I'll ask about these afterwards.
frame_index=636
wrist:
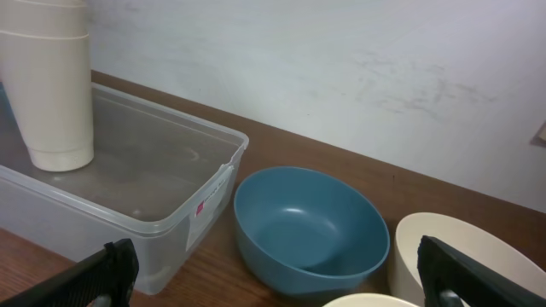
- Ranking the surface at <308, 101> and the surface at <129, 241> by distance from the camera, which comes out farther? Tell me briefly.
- The surface at <308, 101>, I'd say.
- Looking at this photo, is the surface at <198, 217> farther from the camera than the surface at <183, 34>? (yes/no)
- no
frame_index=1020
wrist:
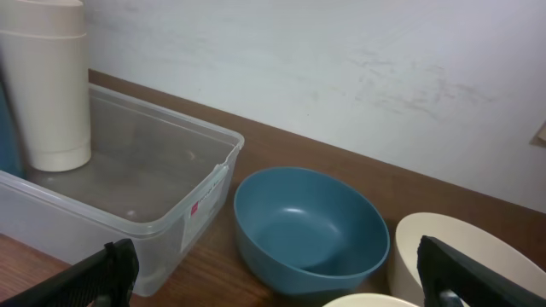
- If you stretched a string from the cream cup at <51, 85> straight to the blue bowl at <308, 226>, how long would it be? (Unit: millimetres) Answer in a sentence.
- The distance is about 341 mm.
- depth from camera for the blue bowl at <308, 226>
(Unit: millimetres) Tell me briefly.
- Roughly 365 mm from the viewpoint.
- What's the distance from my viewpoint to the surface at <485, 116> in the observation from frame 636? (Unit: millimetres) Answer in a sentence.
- The depth is 532 mm.
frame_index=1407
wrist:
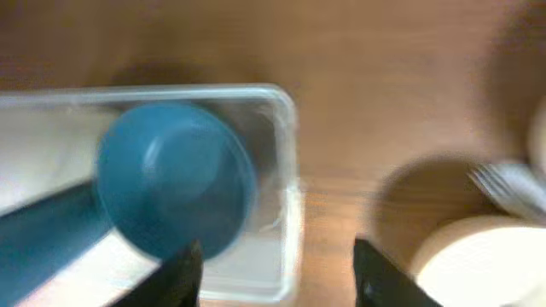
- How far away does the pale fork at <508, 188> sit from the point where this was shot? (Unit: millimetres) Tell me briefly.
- Close to 275 mm.
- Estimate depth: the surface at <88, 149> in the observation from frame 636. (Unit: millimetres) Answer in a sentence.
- That's 377 mm.
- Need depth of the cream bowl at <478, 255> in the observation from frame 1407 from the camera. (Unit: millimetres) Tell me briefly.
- Roughly 293 mm from the viewpoint.
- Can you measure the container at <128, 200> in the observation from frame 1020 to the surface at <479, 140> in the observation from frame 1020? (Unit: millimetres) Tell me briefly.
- ~638 mm
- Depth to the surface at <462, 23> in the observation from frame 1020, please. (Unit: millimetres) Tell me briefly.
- 479 mm, roughly.
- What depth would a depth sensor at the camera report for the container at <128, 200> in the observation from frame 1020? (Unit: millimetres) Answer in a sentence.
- I'd estimate 340 mm.
